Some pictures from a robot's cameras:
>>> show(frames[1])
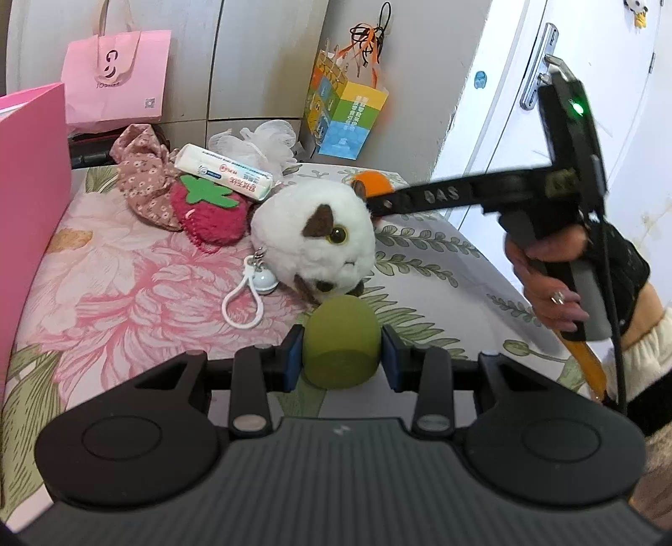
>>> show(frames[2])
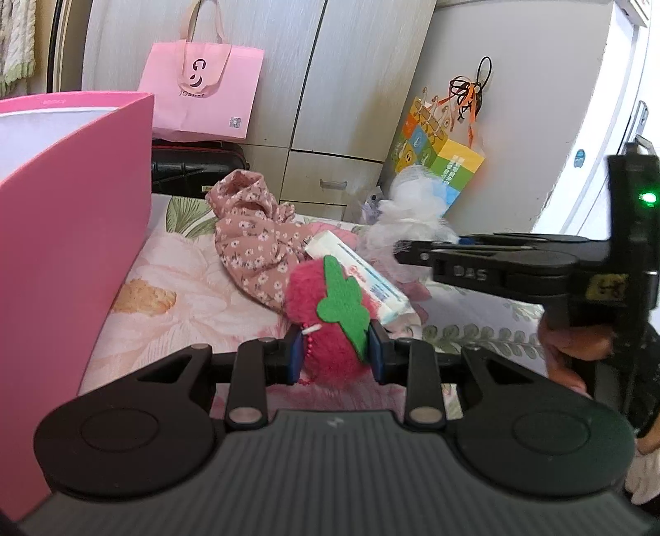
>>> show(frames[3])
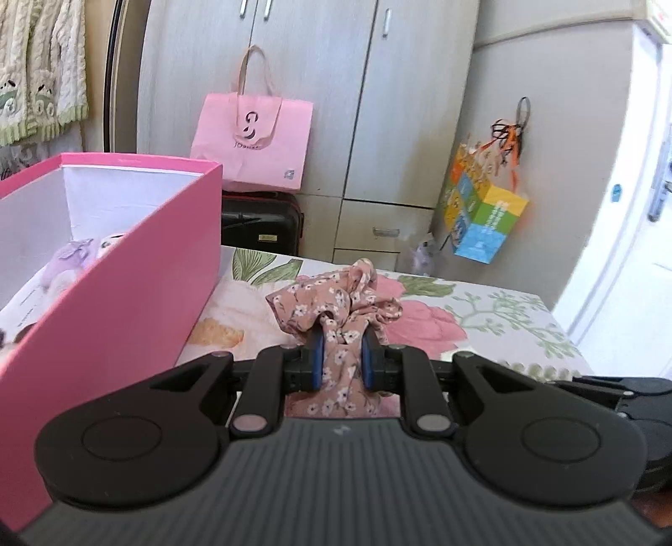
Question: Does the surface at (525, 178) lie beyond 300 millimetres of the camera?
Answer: yep

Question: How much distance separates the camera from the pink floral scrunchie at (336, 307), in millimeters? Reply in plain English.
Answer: The camera is separated from the pink floral scrunchie at (336, 307) by 149 millimetres.

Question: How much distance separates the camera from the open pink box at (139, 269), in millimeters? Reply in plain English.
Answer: The estimated depth of the open pink box at (139, 269) from the camera is 132 millimetres.

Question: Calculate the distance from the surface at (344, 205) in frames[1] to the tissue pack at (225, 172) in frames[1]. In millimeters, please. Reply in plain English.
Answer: The actual distance between the surface at (344, 205) in frames[1] and the tissue pack at (225, 172) in frames[1] is close to 110 millimetres.

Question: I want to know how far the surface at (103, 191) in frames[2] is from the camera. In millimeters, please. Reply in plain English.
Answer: By my estimate, the surface at (103, 191) in frames[2] is 127 millimetres from the camera.

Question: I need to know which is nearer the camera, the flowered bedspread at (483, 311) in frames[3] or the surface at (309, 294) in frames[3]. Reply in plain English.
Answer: The flowered bedspread at (483, 311) in frames[3] and the surface at (309, 294) in frames[3] differ in depth, and the closer of them is the surface at (309, 294) in frames[3].

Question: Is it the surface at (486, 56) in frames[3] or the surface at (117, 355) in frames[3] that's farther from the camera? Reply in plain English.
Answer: Between the surface at (486, 56) in frames[3] and the surface at (117, 355) in frames[3], the more distant from the lens is the surface at (486, 56) in frames[3].

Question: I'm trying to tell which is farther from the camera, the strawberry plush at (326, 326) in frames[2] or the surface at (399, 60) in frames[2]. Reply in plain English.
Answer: Looking at the strawberry plush at (326, 326) in frames[2] and the surface at (399, 60) in frames[2], the one further back is the surface at (399, 60) in frames[2].

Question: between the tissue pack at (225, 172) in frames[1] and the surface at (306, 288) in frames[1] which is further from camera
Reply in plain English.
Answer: Of the tissue pack at (225, 172) in frames[1] and the surface at (306, 288) in frames[1], the camera is farther from the tissue pack at (225, 172) in frames[1].

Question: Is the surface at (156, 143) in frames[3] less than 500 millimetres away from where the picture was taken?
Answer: nope

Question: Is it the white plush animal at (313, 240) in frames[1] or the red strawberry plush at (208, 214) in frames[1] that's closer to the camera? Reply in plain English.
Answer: Of the white plush animal at (313, 240) in frames[1] and the red strawberry plush at (208, 214) in frames[1], the lower depth value goes to the white plush animal.

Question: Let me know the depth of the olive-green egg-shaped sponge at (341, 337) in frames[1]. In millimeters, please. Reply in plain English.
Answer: The range from the camera to the olive-green egg-shaped sponge at (341, 337) in frames[1] is 132 millimetres.

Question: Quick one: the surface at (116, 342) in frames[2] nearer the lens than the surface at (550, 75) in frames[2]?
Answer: yep

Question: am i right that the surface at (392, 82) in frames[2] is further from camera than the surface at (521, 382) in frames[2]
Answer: yep

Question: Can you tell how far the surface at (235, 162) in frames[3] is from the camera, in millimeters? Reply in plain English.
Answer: The estimated depth of the surface at (235, 162) in frames[3] from the camera is 776 millimetres.

